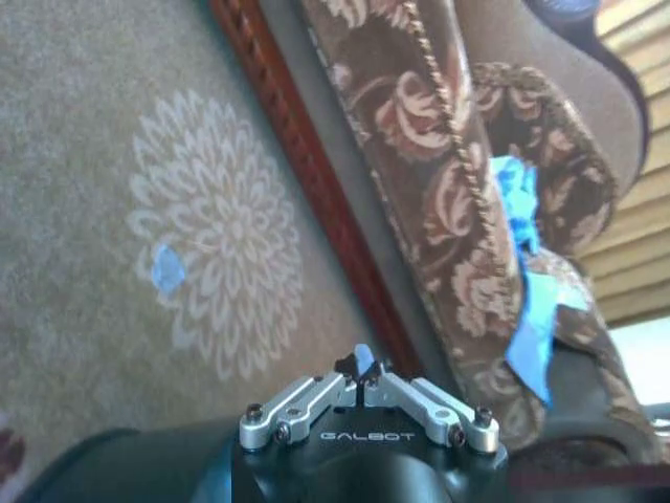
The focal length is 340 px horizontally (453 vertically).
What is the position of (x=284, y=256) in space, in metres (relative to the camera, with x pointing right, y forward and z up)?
(-0.133, 0.818, -0.003)

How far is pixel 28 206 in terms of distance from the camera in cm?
40.3

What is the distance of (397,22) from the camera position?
0.546 m

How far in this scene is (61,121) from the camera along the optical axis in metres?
0.452

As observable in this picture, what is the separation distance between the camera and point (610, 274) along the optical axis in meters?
2.681

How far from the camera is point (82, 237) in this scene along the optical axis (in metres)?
0.446

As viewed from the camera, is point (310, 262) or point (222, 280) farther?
point (310, 262)

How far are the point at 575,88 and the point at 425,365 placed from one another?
111.7cm

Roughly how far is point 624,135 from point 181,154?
183.2 centimetres

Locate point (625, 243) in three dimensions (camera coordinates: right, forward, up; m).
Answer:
(2.118, 2.506, 0.059)

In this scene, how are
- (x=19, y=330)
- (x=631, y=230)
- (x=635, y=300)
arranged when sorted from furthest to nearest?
1. (x=635, y=300)
2. (x=631, y=230)
3. (x=19, y=330)

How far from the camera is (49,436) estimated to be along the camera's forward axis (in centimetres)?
37.8

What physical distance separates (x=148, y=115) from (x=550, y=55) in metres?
1.485

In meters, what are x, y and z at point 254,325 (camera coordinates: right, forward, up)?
(-0.172, 0.688, -0.107)

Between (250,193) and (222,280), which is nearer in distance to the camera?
(222,280)

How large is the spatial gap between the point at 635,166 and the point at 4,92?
2.188 m

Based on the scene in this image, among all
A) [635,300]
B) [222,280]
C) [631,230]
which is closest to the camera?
[222,280]

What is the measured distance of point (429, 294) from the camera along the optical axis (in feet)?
2.558

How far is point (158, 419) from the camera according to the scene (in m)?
0.485

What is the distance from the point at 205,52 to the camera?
0.714 meters

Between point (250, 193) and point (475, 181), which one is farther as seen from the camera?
point (250, 193)

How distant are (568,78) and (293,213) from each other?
1272 millimetres

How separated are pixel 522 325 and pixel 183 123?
0.839m
